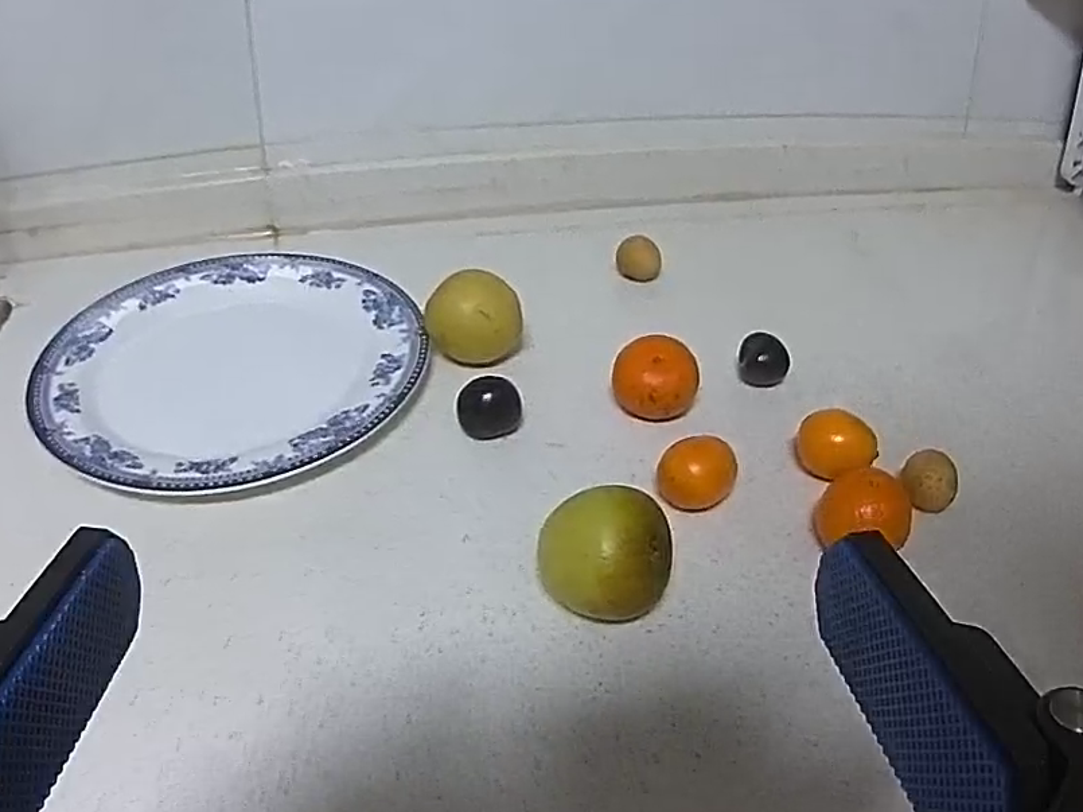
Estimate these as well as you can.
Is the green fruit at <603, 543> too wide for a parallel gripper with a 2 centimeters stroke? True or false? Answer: true
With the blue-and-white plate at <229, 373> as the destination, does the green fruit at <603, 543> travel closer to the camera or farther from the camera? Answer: farther
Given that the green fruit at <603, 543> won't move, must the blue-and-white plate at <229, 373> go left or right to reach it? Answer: right
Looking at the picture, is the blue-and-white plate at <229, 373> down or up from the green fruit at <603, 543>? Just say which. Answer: up
